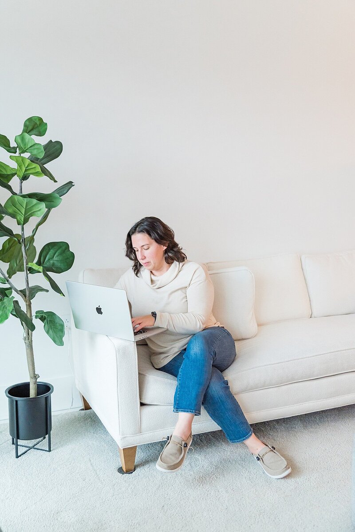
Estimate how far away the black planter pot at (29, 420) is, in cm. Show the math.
Endpoints: (28, 382), (35, 449)
True size ~ 30.4 cm
Size in the image = sqrt((35 - 28)**2 + (449 - 382)**2) = 67 px
Focal length ~ 470 px
Depth = focal length * true size / size in the image = 470 * 30.4 / 67 = 213.3 cm
